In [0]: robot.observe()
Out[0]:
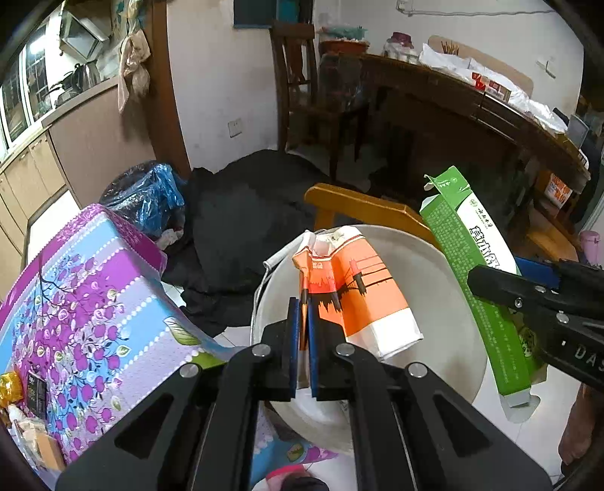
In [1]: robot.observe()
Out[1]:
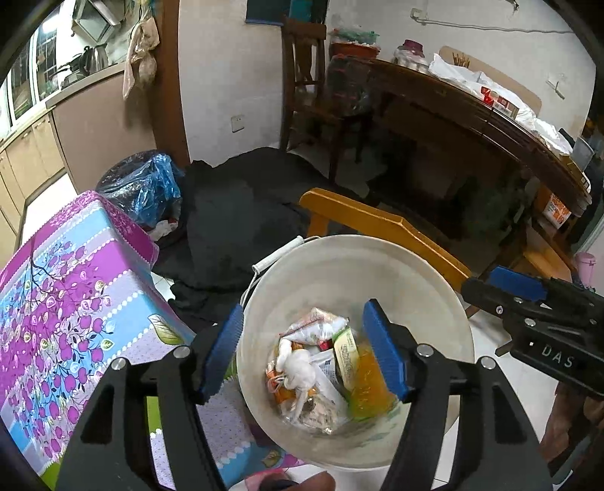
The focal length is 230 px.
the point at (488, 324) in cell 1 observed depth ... 779 millimetres
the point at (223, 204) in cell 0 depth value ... 833 millimetres
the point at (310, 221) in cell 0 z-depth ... 838 millimetres
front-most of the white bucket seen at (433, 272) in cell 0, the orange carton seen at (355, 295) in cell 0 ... the orange carton
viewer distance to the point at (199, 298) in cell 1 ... 729 millimetres
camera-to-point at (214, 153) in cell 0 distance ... 1078 millimetres
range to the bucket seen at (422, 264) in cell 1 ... 253 millimetres
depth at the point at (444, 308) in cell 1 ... 235 millimetres
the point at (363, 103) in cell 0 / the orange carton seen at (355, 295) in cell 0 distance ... 1512 millimetres
